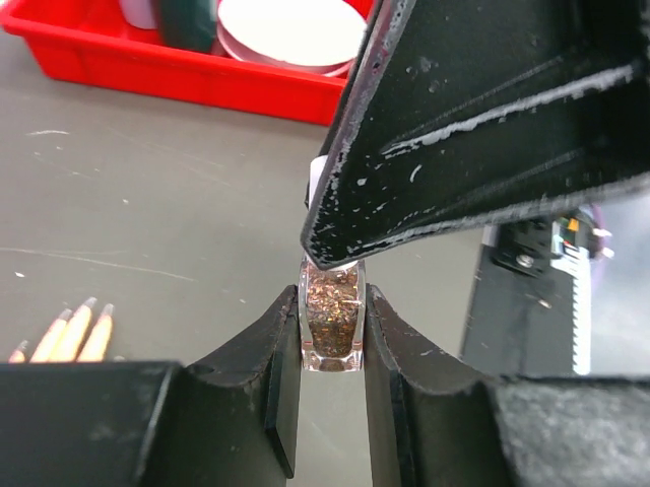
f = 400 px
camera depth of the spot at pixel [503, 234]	18.4 inches
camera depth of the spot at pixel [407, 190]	3.6 inches
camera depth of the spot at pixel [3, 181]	15.7 inches
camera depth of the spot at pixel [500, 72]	3.0 inches
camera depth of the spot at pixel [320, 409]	13.2 inches
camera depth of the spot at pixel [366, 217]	3.8 inches
